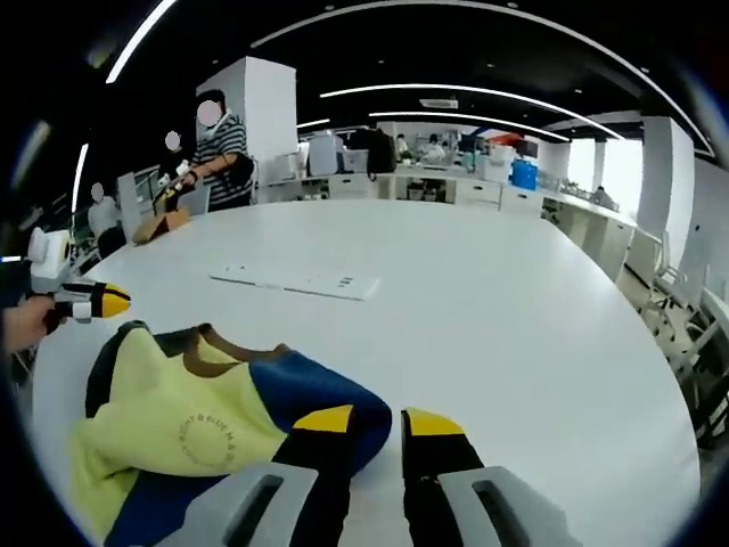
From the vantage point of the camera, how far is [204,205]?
1.090 m

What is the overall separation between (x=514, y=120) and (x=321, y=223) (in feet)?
19.943

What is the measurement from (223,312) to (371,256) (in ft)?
0.796

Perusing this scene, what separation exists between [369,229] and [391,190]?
2.287 meters

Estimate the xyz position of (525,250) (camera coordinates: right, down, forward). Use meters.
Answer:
(0.309, -0.091, 0.414)

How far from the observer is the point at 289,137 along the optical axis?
8.560ft

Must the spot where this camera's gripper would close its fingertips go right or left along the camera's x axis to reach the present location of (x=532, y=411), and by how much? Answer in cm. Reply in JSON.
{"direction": "right", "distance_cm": 11.5}

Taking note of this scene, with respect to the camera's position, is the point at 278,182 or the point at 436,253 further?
the point at 278,182

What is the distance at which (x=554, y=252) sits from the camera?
1.338 feet

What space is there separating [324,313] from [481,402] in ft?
0.612

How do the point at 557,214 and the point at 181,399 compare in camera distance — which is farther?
the point at 557,214

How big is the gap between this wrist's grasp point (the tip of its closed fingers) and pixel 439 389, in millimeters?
68

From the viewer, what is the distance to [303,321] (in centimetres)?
25.6

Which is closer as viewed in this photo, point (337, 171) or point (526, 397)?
point (526, 397)

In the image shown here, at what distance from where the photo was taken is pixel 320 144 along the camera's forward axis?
196.1cm

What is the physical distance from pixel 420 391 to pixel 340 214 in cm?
56.6

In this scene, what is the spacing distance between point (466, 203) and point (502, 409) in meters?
1.999

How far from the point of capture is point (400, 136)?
4703mm

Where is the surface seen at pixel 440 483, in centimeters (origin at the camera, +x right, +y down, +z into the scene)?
(1.9, 5.3, 5.1)

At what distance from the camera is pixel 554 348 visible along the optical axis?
7.76 inches

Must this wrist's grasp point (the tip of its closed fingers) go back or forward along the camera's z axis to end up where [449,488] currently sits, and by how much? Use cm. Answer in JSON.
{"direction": "back", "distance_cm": 8.0}

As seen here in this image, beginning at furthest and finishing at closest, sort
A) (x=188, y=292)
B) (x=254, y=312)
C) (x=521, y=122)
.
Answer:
1. (x=521, y=122)
2. (x=188, y=292)
3. (x=254, y=312)

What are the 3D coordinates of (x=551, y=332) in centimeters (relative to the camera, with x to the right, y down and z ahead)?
(20.3, 4.2, 21.7)

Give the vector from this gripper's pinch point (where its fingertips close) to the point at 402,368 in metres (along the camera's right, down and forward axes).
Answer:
(0.014, 0.008, 0.071)

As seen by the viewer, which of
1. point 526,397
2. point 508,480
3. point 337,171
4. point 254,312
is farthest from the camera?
point 337,171

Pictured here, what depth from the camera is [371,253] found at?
402mm

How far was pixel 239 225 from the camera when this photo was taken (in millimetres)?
661
